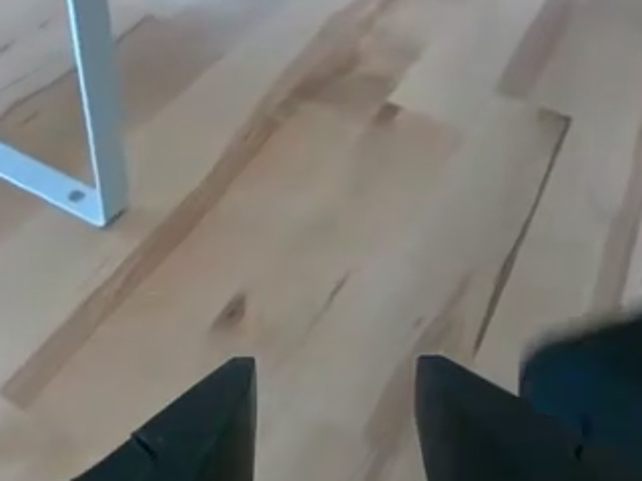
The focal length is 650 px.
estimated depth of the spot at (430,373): 10.2 cm.
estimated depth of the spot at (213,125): 30.5 cm.
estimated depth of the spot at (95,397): 20.4 cm.
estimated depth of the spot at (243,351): 22.3 cm.
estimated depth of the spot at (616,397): 13.5 cm.
